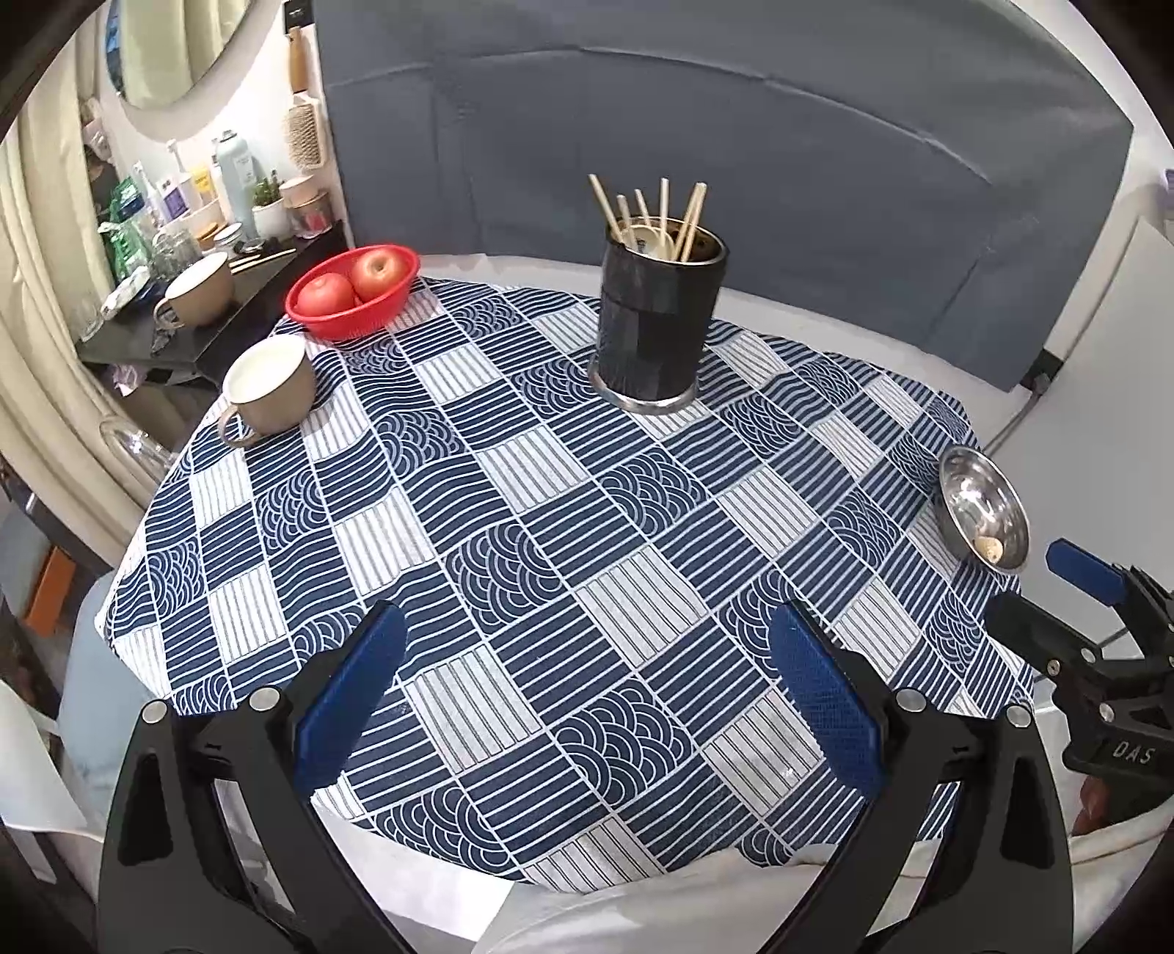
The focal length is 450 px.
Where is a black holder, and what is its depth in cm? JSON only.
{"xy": [658, 323], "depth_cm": 35.4}
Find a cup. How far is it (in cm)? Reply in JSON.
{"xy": [271, 384], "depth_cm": 34.4}
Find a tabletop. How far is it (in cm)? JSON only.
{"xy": [512, 528], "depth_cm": 35.2}
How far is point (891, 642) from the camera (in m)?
0.304
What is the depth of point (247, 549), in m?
0.317
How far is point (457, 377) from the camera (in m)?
0.449
